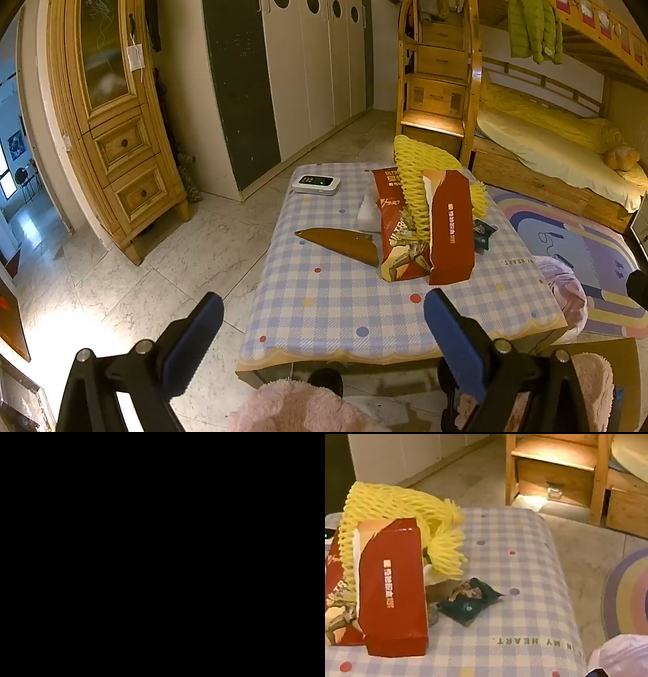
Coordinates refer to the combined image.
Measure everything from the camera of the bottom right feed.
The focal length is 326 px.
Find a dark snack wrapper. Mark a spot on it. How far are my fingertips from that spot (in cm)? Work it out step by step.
Where the fingertips would meet: at (455, 673), depth ≈ 12.9 cm
Dark snack wrapper: at (470, 597), depth ≈ 41.1 cm
Forward = object depth − fingertip depth = 41.1 − 12.9 = 28.2 cm
Right of the fingertips ≈ 2.1 cm
Down from the fingertips ≈ -2.0 cm
Straight-line distance = √(forward² + right² + down²) = √(28.2² + 2.1² + (-2.0)²) = 28.3 cm
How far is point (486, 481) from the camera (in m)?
1.879
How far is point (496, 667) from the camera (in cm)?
34.1
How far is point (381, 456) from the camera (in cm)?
156.2
